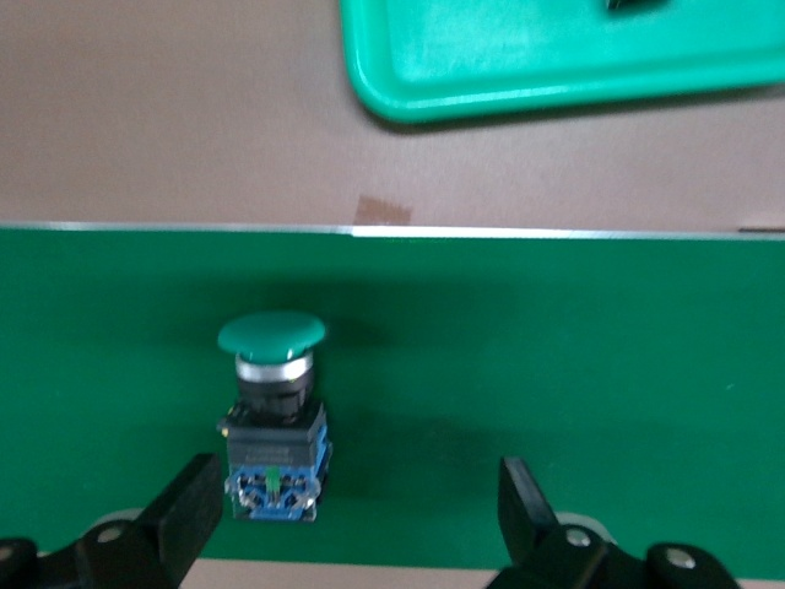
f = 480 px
Question: Figure out whether the green tray @ (426,60) lies left or right of the hand.
Answer: right

Question: Teleop check: in the wrist view, should I jog up or down to line up with the green-capped button @ (271,336), and how far (cm)? No need to be exact.
Answer: up by 4

Question: Moving forward 12 centimeters along where it's aimed, does the hand stay short of the green tray @ (426,60)?
Answer: no

Question: Which way to the green-capped button @ (271,336) from the tool tip, left or right?
Answer: left

Question: In the tool frame, what's the up/down move from the current aim to the green tray @ (426,60) (cm)? No need to be exact.
Answer: up by 17

Question: Suppose you drive the end effector forward by 3 centimeters. Would you still come up short of the green-capped button @ (271,336)?
Answer: no

